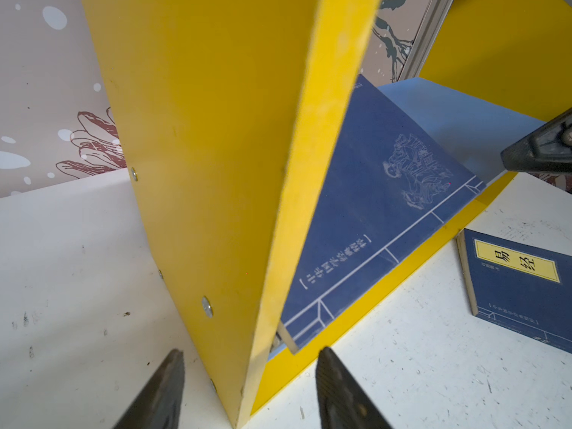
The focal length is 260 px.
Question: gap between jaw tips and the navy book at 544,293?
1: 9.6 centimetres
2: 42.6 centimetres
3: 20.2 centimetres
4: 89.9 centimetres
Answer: 2: 42.6 centimetres

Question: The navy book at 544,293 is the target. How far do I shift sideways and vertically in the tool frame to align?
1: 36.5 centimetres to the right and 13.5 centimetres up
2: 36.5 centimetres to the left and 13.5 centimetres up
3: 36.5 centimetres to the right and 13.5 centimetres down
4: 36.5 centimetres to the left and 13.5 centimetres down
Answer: 3: 36.5 centimetres to the right and 13.5 centimetres down

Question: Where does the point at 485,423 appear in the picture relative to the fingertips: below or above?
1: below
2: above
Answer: 1: below

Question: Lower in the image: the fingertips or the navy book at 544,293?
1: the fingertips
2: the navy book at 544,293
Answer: 1: the fingertips

